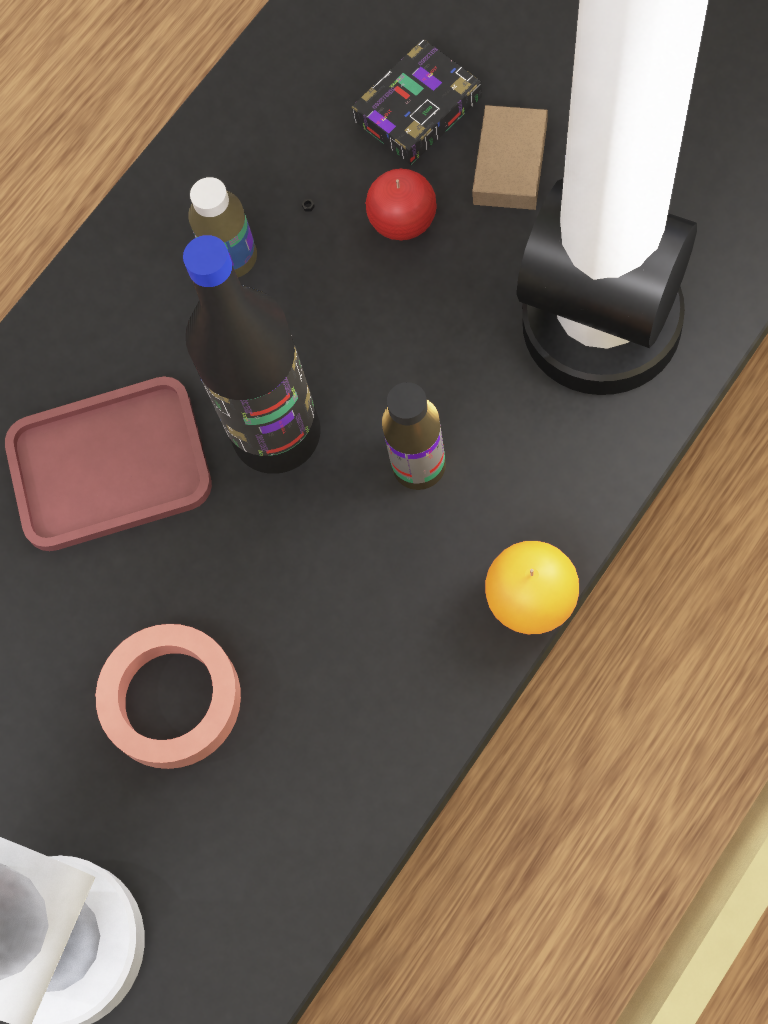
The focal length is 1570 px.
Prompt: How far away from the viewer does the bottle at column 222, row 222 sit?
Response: roughly 131 centimeters

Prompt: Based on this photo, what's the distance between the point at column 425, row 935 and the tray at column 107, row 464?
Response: roughly 84 centimeters

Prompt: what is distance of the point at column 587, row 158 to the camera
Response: roughly 107 centimeters

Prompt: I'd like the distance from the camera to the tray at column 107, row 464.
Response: roughly 133 centimeters

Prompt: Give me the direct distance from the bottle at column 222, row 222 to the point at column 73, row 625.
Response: roughly 36 centimeters

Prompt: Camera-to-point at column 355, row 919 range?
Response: roughly 118 centimeters

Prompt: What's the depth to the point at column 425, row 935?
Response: roughly 189 centimeters

